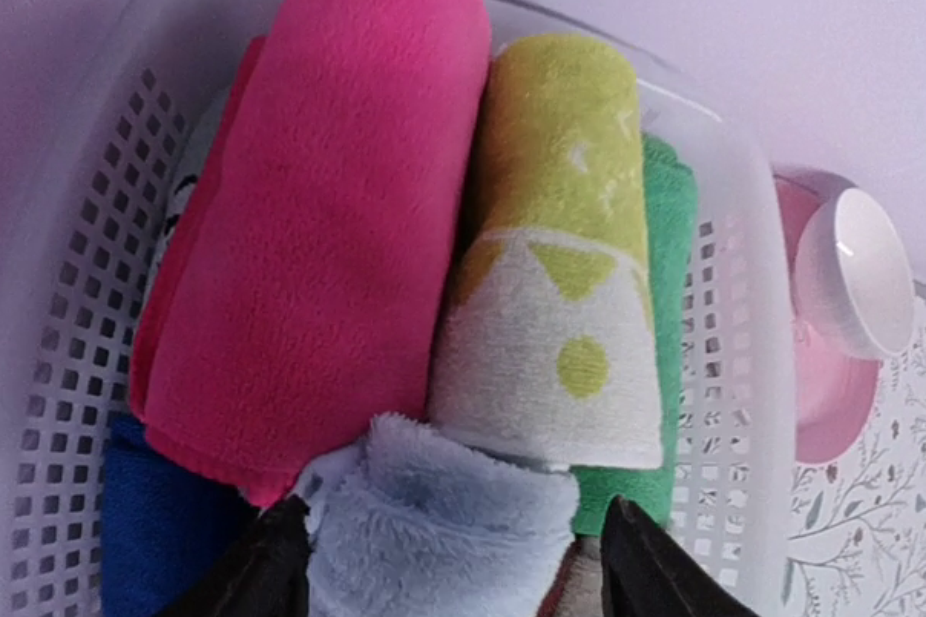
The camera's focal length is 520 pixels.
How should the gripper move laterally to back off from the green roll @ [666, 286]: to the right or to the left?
left
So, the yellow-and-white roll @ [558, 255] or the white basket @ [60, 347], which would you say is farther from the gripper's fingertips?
the white basket
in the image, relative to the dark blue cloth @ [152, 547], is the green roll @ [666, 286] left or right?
right
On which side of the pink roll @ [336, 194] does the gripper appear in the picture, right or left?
right
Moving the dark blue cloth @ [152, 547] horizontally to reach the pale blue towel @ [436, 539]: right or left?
right
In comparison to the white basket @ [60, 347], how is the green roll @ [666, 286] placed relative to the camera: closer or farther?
farther
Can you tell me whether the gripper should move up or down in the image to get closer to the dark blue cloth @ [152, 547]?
down
